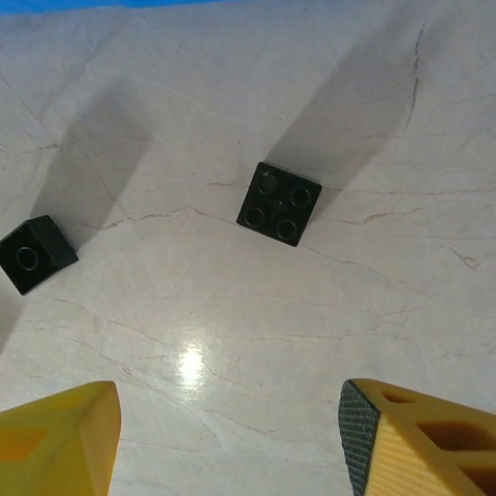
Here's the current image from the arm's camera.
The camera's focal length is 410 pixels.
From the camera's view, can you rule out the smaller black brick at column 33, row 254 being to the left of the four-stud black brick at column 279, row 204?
No.

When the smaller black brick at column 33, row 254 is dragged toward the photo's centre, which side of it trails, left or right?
Left.

